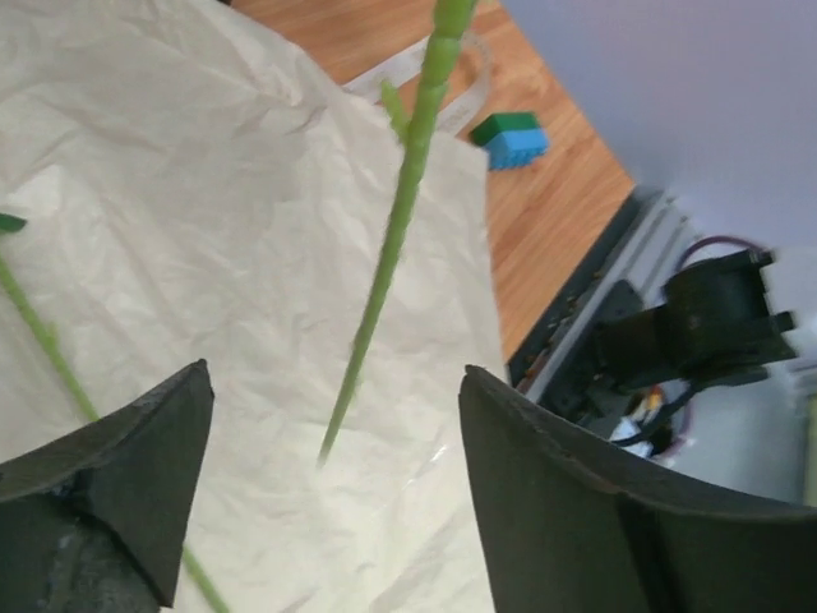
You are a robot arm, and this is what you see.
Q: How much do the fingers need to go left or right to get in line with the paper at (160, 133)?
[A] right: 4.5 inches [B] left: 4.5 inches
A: B
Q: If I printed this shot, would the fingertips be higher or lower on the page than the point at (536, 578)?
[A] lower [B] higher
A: B
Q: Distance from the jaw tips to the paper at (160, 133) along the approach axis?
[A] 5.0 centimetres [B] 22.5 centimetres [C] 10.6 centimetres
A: B
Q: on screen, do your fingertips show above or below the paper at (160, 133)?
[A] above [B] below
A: B
